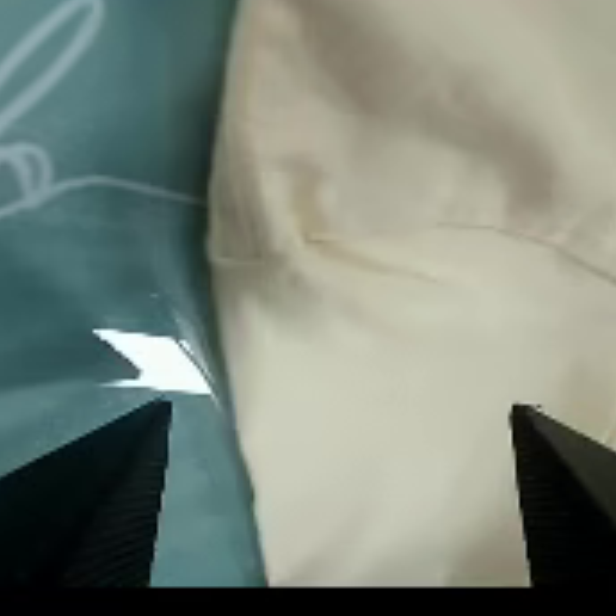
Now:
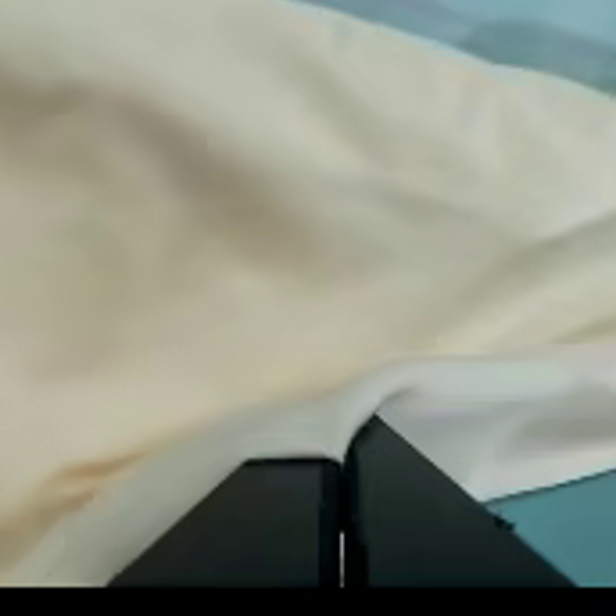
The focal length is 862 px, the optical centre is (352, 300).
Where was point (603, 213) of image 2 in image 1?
out of view
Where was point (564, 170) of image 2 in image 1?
out of view
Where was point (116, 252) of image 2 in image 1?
out of view
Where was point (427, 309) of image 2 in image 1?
out of view
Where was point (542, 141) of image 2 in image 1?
out of view
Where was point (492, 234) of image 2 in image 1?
out of view
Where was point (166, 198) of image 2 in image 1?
out of view
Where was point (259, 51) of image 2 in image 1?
out of view
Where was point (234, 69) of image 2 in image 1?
out of view
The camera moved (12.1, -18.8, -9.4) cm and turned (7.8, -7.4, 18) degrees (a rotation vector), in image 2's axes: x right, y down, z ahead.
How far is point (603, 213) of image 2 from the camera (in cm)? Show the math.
Same point in image 1: out of view, so can't triangulate
Depth ≈ 35.7 cm
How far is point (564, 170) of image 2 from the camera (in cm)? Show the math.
Same point in image 1: out of view, so can't triangulate
Depth ≈ 33.9 cm
